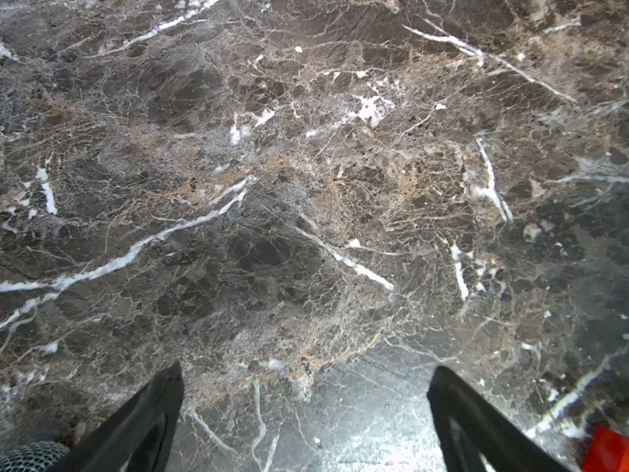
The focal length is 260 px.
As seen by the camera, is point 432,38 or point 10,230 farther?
point 432,38

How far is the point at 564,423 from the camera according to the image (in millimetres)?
194

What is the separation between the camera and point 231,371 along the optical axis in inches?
7.04

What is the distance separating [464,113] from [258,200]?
0.639ft

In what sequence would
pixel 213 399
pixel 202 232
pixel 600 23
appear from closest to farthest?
pixel 213 399
pixel 202 232
pixel 600 23

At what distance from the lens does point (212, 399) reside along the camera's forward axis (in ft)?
0.57

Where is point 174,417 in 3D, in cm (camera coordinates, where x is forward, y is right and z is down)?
(8.9, -4.8, 5.8)

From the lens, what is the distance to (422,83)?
0.795 feet

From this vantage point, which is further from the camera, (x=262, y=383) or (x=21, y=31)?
(x=21, y=31)

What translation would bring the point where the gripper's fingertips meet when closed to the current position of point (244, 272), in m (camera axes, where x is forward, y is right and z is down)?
(0.097, -0.047, -0.023)

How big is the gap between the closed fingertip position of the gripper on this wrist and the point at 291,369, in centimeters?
9.5

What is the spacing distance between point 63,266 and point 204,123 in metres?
0.14

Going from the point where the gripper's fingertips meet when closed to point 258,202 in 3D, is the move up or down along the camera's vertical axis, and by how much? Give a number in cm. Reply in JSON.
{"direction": "up", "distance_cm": 7.3}

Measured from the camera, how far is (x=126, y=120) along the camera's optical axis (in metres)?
0.21

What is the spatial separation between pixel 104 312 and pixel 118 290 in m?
0.02

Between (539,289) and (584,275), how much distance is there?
40 mm

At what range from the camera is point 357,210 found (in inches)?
8.34

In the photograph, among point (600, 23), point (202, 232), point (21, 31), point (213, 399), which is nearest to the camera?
point (213, 399)

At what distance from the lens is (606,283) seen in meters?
0.22

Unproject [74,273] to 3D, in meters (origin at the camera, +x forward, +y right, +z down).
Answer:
(0.181, -0.173, 0.025)

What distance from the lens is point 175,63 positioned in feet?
0.74

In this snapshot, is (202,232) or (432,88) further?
(432,88)

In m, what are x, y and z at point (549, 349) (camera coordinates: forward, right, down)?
(0.204, 0.170, 0.077)

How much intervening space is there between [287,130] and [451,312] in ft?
0.61

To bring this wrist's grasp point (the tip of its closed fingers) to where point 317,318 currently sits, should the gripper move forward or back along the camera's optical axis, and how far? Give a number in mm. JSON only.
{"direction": "forward", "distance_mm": 96}

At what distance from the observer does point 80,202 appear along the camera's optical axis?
192mm

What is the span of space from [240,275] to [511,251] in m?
0.21
